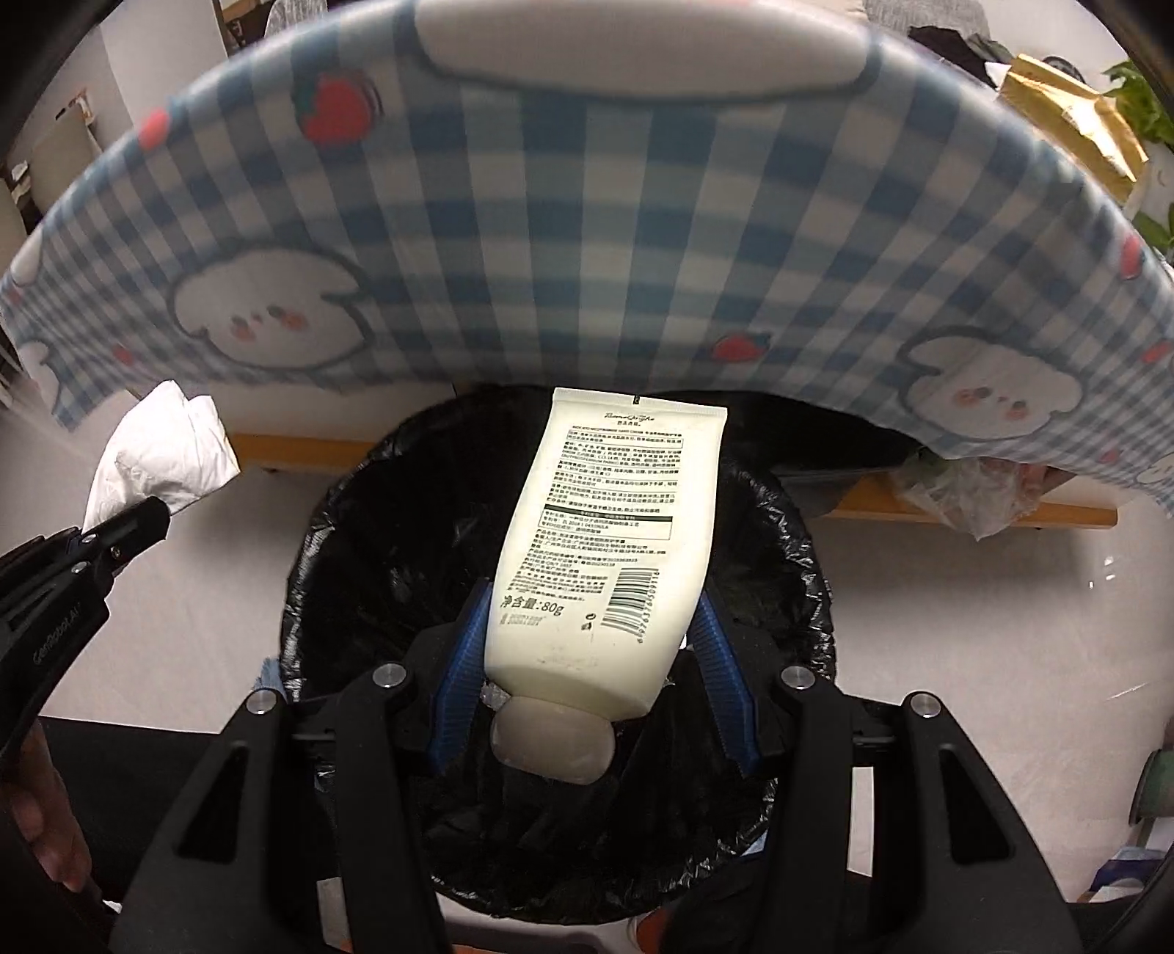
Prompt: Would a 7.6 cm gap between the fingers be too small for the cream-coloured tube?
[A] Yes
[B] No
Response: [B]

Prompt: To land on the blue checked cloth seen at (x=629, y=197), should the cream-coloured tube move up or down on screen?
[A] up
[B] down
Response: [A]

